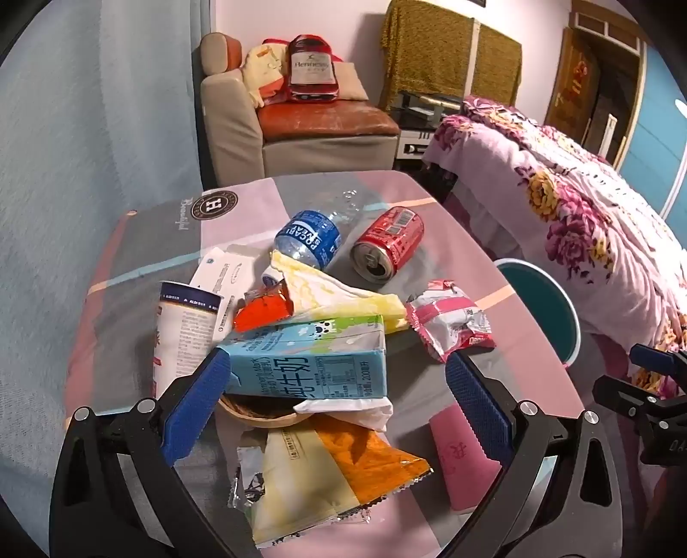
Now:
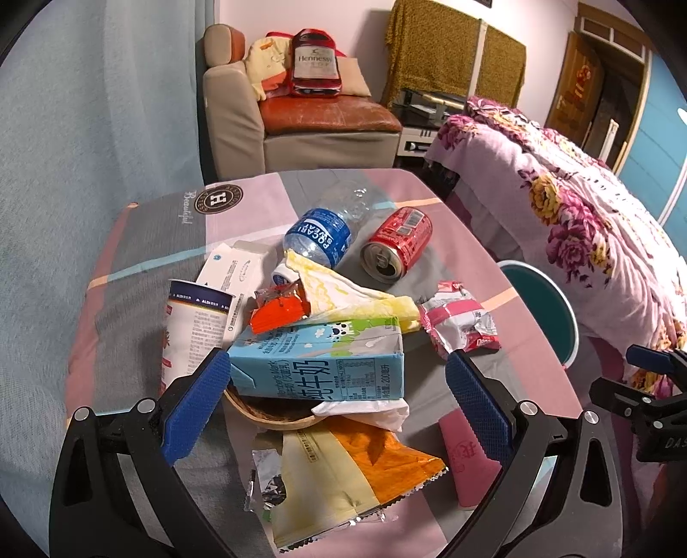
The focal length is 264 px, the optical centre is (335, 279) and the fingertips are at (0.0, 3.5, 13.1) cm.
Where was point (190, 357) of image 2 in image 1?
[178, 356]
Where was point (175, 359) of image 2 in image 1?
[165, 357]
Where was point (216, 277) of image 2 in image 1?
[208, 280]
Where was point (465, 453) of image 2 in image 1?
[455, 454]
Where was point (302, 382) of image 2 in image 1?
[283, 380]
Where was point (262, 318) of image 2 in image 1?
[246, 317]
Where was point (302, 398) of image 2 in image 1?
[285, 397]
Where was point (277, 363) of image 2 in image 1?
[259, 360]
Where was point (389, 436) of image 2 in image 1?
[372, 435]
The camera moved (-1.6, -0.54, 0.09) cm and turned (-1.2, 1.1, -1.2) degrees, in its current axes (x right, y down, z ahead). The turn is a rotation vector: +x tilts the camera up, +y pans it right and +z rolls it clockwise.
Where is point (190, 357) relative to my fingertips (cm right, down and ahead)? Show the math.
Match in image 1: (178, 356)
Lens distortion: too large to triangulate
Estimated depth: about 16.3 cm
Right of the camera: about -10.4 cm
Down from the camera: about 5.6 cm
Offset = (right, down, depth) - fingertips = (-10.4, 5.6, 16.3) - (0.0, 3.5, 13.1) = (-10.4, 2.1, 3.2) cm
Is that point where the fingertips would close? no
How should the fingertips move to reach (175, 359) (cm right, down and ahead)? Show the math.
Match in image 1: (165, 357)
Lens distortion: too large to triangulate
Estimated depth: about 16.0 cm
Right of the camera: about -11.7 cm
Down from the camera: about 5.8 cm
Offset = (right, down, depth) - fingertips = (-11.7, 5.8, 16.0) - (0.0, 3.5, 13.1) = (-11.7, 2.3, 2.9) cm
Is that point where the fingertips would close? no
